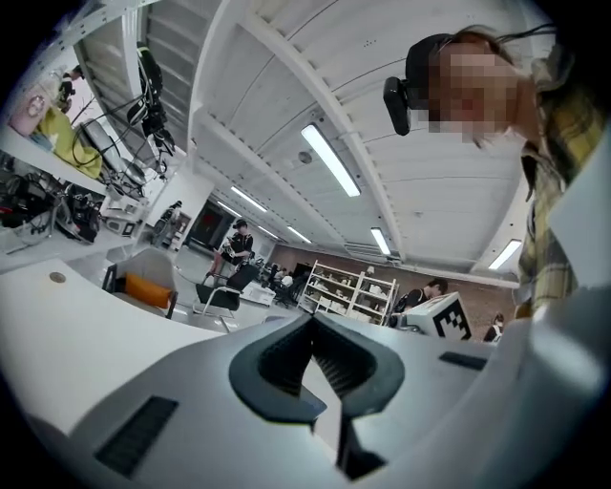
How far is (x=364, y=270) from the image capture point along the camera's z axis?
14.611 ft

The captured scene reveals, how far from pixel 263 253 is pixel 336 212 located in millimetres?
3681

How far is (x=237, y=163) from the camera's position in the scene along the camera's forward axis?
10.316 feet

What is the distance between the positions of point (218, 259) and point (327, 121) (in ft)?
9.423

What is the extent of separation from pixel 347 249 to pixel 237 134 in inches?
173.20

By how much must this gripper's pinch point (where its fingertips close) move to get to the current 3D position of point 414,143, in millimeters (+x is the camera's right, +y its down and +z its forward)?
(1236, -1212, 1150)

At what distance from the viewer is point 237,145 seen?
2297 millimetres

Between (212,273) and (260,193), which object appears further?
(260,193)

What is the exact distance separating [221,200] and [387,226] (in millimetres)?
5382

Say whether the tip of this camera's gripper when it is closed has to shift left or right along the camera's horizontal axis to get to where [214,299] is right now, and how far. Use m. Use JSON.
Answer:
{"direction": "left", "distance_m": 1.126}

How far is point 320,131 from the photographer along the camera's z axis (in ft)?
4.515

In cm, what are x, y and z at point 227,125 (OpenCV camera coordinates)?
(-148.8, -217.4, 203.3)

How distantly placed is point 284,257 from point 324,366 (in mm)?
6047

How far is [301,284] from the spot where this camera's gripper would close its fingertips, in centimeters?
516.1

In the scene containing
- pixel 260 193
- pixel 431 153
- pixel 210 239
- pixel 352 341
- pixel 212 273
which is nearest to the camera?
pixel 352 341

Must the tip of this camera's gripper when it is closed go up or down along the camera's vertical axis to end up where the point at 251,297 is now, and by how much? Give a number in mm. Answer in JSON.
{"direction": "down", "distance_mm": 1324}

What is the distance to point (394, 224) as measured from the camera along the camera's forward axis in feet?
9.026

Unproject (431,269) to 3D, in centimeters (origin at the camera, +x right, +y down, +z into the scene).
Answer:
(341.7, 74.8, 323.9)

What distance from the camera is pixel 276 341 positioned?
69 millimetres

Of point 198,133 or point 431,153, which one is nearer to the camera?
point 431,153

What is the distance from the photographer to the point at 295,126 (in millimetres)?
1737

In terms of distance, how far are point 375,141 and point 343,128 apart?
48.5cm

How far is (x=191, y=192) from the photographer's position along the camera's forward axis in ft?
13.139

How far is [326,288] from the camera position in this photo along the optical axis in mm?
4663

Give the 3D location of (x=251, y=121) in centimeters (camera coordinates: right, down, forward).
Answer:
(-92.0, -197.3, 185.6)

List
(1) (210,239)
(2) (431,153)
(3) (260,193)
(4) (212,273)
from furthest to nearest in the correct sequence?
(1) (210,239) → (3) (260,193) → (4) (212,273) → (2) (431,153)
